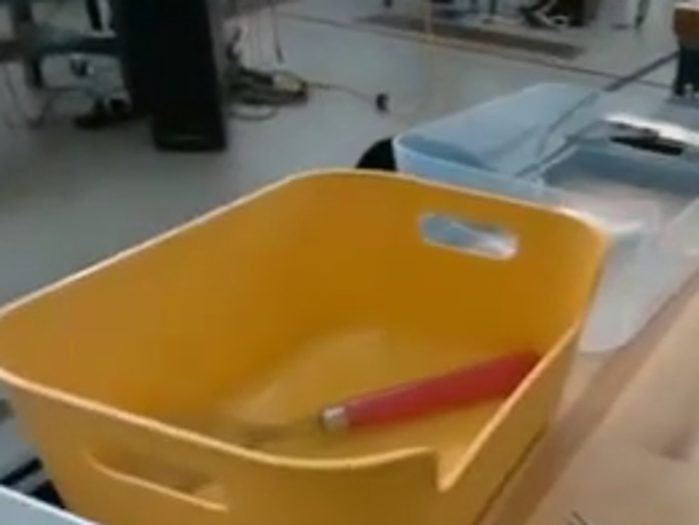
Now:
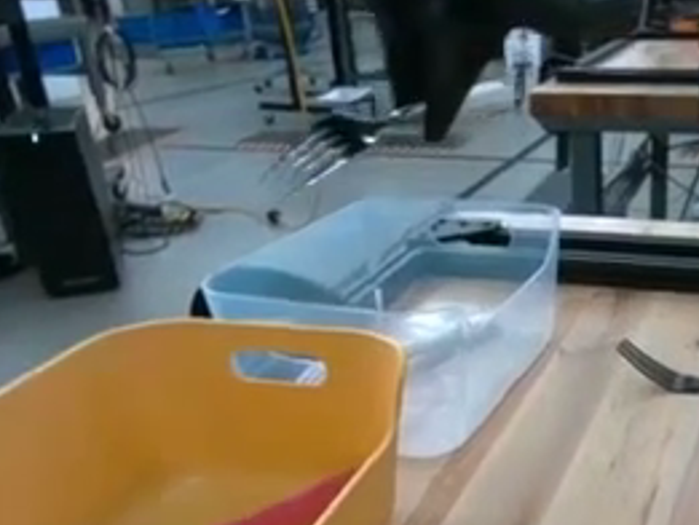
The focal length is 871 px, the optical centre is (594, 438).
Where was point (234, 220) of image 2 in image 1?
[343, 99]
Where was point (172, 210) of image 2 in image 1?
[284, 79]
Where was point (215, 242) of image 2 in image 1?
[323, 118]
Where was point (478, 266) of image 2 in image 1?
[639, 173]
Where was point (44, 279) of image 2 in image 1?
[155, 131]
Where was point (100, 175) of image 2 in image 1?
[220, 33]
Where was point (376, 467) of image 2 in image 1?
[567, 347]
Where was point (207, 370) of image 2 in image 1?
[395, 227]
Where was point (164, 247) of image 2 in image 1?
[272, 116]
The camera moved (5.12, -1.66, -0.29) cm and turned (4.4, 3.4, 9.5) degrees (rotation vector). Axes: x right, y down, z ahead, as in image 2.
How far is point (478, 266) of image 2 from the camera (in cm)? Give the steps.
Match in image 1: (639, 173)
Lens distortion: small
Corrected for the turn = (639, 173) rotated by (-4.4, -3.4, -9.5) degrees = (549, 245)
Disparity in x = 549 - 478 = 71 px
Pixels from centre = 549 - 594 = -45 px
Depth = (focal length × move right - pixels from centre × move ahead) / disparity = (871 × 5.12 - (-45) × (-0.29)) / 71 = (4459.52 - 13.05) / 71 = 4446.47 / 71 = 62.6 cm
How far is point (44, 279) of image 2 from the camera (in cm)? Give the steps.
Match in image 1: (155, 131)
Lens distortion: too large to triangulate
Estimated depth ≈ 316.4 cm
